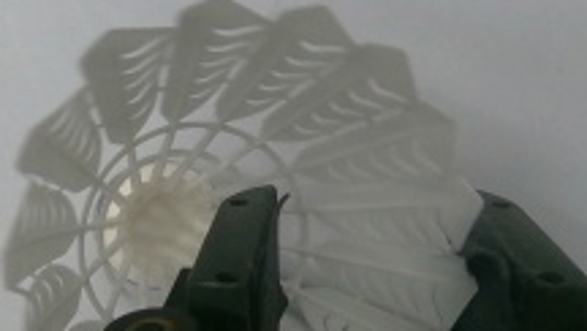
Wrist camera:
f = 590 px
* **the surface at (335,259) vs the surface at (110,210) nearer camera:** surface at (335,259)
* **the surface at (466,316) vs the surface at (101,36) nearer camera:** surface at (466,316)
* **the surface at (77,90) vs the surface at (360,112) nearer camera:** surface at (360,112)
